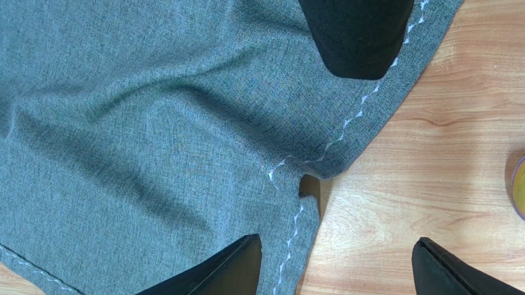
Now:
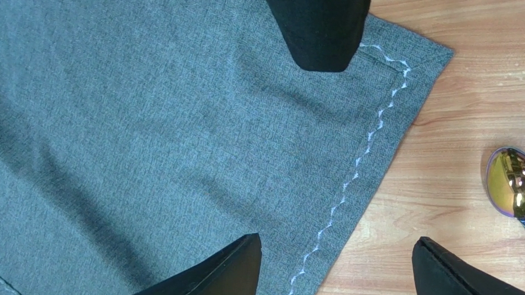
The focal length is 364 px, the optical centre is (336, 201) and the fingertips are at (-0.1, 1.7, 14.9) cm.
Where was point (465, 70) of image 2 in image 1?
[493, 68]
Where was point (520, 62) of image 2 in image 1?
out of view
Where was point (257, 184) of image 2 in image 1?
[258, 177]
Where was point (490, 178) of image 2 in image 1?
[516, 186]
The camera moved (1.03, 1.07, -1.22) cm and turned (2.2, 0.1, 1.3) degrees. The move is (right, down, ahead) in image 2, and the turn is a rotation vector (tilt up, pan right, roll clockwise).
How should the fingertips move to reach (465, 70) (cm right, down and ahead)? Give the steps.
Match in image 1: (493, 68)
Lens distortion: small
Corrected for the turn = (493, 68) rotated by (-2.2, -0.1, -1.3) degrees = (487, 80)
Parallax in x = 487 - 465 = 22 px
Pixels from centre = 487 - 336 = 151 px
Depth = (focal length · move right - pixels from centre · move ahead) / parallax = (364 · 1.03 - 151 · (-1.22)) / 22 = (374.92 - (-184.22)) / 22 = 559.14 / 22 = 25.4 cm
Right of the camera = (x - centre x) · depth / focal length = (465 - 336) · 25.4 / 364 = 9.0 cm
Down from the camera = (y - centre y) · depth / focal length = (70 - 201) · 25.4 / 364 = -9.1 cm
From the fingertips = (right, down, depth) - fingertips = (9.0, -9.1, 25.4) - (-0.1, 1.7, 14.9) = (9.1, -10.8, 10.5) cm
Would the fingertips close on that exact spot? no
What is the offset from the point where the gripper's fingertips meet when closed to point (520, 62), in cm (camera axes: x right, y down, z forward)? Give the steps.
Match in image 1: out of view, so can't triangulate
Estimated depth ≈ 23.4 cm
Right of the camera ≈ 12.0 cm
Down from the camera ≈ -9.0 cm
From the fingertips = (right, down, depth) - fingertips = (12.0, -9.0, 23.4) - (-0.1, 1.7, 14.9) = (12.1, -10.7, 8.5) cm
Would the fingertips close on that exact spot? no
